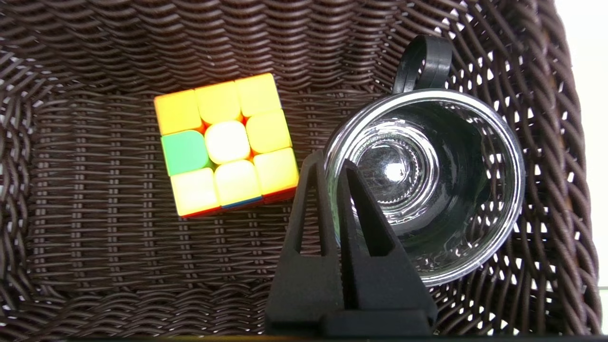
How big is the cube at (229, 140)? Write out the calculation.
Physical size ≈ 1.8 cm
Endpoints: (206, 146), (247, 137)
Apparent size = √((247 - 206)² + (146 - 137)²) = 42 px
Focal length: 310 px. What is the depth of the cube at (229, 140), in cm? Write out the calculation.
Depth = focal length × physical size / apparent size = 310 × 1.8 / 42 = 13.3 cm
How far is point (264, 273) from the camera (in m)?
0.192
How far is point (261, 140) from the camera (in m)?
0.138
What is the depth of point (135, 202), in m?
0.190
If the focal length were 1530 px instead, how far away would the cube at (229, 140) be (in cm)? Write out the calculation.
Depth = focal length × physical size / apparent size = 1530 × 1.8 / 42 = 65.6 cm
